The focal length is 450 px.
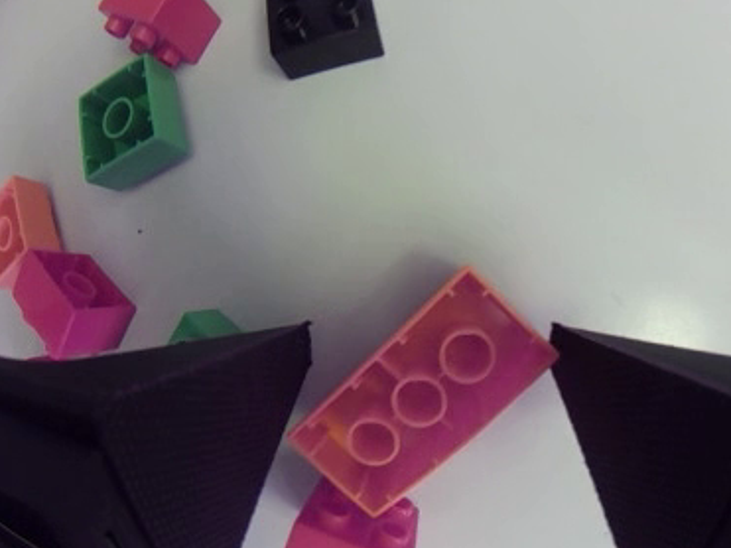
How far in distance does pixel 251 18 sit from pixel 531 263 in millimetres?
123

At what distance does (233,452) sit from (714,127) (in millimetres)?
164

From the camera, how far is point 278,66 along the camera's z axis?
132mm

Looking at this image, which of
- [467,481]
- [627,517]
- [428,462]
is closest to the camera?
[627,517]

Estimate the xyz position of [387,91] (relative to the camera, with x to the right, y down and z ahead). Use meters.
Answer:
(0.005, -0.054, 0.126)

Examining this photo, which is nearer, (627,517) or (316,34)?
(627,517)

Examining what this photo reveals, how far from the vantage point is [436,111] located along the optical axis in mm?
124

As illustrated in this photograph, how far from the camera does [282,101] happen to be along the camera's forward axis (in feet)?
0.43

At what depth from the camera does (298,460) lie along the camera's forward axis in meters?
0.13

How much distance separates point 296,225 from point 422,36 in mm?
70

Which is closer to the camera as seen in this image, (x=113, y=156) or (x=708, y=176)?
(x=708, y=176)

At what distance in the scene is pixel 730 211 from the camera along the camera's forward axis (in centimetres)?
10.8

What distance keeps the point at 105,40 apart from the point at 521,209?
6.90 inches

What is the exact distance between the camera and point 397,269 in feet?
0.41

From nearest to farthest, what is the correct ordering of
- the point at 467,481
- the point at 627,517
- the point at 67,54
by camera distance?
the point at 627,517, the point at 467,481, the point at 67,54

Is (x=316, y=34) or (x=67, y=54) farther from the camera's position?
(x=67, y=54)

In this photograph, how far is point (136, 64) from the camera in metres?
0.12

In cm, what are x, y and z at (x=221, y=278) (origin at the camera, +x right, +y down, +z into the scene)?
(-4.5, 0.2, 13.5)

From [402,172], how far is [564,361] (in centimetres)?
6.8

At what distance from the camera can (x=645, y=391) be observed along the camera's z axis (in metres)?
0.07

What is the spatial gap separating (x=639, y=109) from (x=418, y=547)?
0.16m

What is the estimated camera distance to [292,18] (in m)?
0.11

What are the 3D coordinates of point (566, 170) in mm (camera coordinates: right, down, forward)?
(58, -29, 118)
